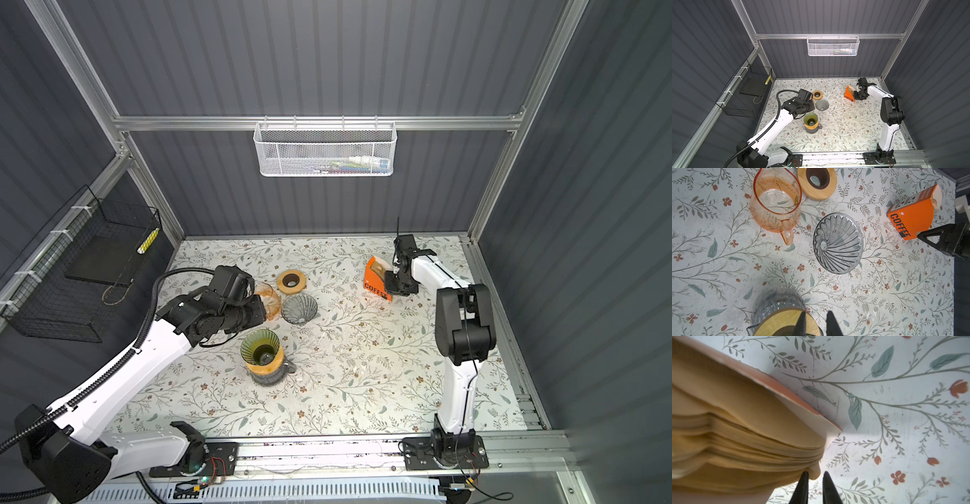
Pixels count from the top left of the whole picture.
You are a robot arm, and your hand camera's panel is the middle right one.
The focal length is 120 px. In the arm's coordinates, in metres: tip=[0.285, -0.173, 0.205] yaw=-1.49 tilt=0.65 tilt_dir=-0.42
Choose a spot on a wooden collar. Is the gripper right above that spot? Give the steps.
Wooden collar: pixel (770, 326)
Going straight down, the gripper lands at: (785, 281)
Error right in the image ≈ -0.030 m
Error up in the image ≈ -0.039 m
Image right, in the arm's axes = (cos(yaw), sin(yaw)) = (cos(-1.49), sin(-1.49)) = (0.081, -0.997)
Image up, in the arm's axes = (-sin(yaw), cos(yaw)) = (0.997, 0.081)
Move = error right · image right + error up · image up = -0.030 · (0.081, -0.997) + (-0.039) · (0.997, 0.081) = (-0.041, 0.027) m
Goal = tip + move = (0.285, -0.173) + (-0.041, 0.027) = (0.244, -0.146) m
Distance to move = √((-0.041)² + 0.027²) = 0.049 m
Lined up (within 0.02 m)? 0.049 ≥ 0.02, so no
